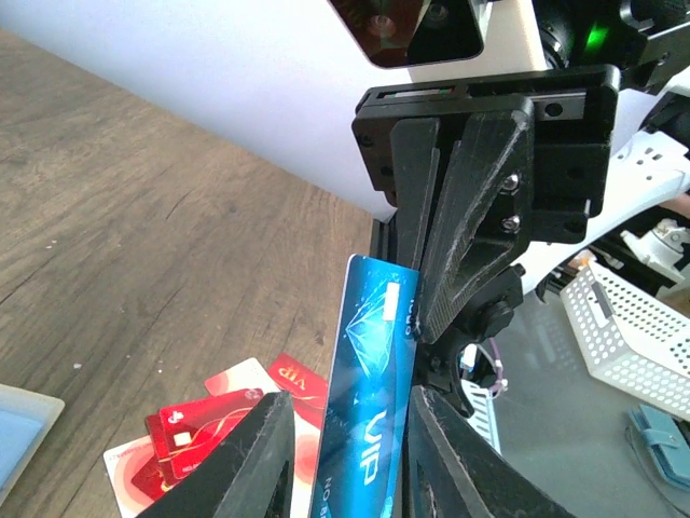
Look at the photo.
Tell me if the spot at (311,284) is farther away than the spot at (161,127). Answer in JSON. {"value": false}
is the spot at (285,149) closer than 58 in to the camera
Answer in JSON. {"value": true}
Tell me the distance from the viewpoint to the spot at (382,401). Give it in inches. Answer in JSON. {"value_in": 4.8}
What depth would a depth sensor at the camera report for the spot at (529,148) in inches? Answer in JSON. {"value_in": 5.9}
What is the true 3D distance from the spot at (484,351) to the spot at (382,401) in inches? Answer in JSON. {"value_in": 18.4}
